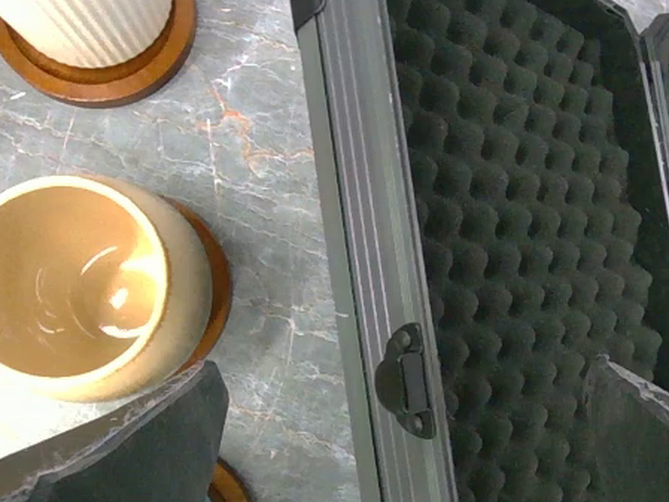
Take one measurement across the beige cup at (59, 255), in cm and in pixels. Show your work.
Physical size ≈ 8.5 cm
Edges: (10, 374), (93, 177)
Size in pixels = sqrt((93 - 10)^2 + (374 - 177)^2) = 214 px
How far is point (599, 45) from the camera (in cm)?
34.4
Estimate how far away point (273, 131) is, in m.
0.370
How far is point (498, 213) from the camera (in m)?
0.269
